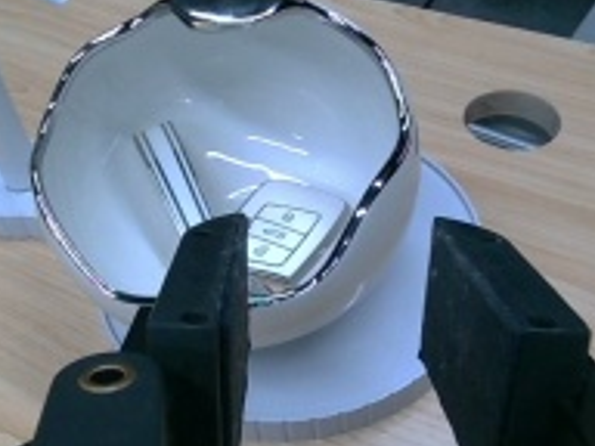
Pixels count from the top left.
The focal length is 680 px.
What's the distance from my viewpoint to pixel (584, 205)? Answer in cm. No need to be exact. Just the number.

32

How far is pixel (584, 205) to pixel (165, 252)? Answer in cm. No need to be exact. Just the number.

19

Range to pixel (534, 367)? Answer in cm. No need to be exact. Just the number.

7

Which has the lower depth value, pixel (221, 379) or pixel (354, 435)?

pixel (221, 379)

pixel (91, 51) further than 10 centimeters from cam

yes

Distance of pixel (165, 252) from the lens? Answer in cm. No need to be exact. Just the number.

28

